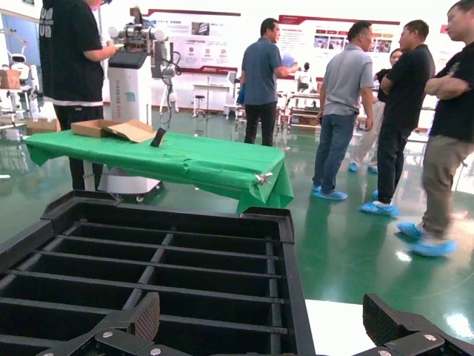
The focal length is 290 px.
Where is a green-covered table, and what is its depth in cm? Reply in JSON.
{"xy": [170, 159], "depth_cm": 120.5}
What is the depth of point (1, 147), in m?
3.779
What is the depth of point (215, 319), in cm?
27.4
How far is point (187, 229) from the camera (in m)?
0.393
